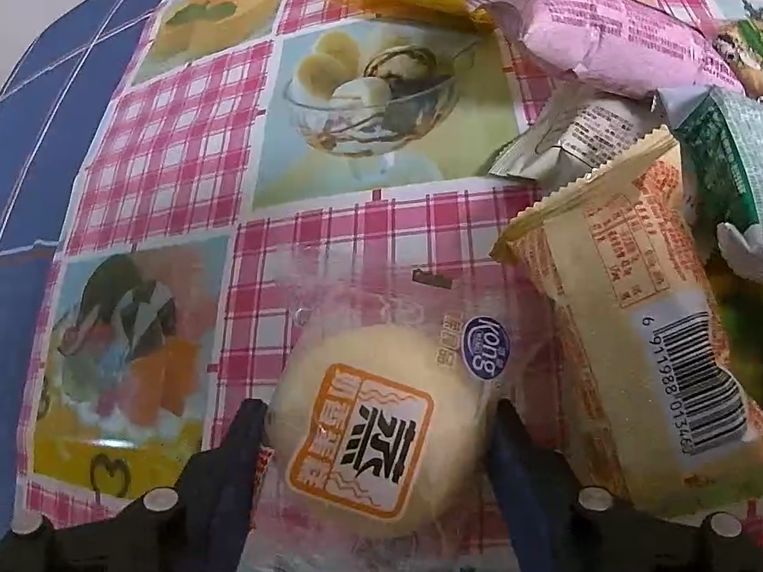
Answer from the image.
Prompt: Turned upside down by a half turn, would the image show the pink packet @ column 584, row 31 in its right half?
[1] yes
[2] no
Response: 2

Prompt: Suppose the camera faces due south. Is the pink packet @ column 584, row 31 on the east or west side of the round bun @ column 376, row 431?
[1] east
[2] west
Response: 2

Prompt: If this photo were flipped vertically, top to bottom, would the yellow packet @ column 669, row 428 be on the right or left side of the round bun?
[1] left
[2] right
Response: 2

Prompt: Suppose a robot must pull the yellow packet @ column 669, row 428, not push it, so it lines up with the image centre. Which side of the yellow packet @ column 669, row 428 should the gripper hold, left or right?
[1] right
[2] left
Response: 2

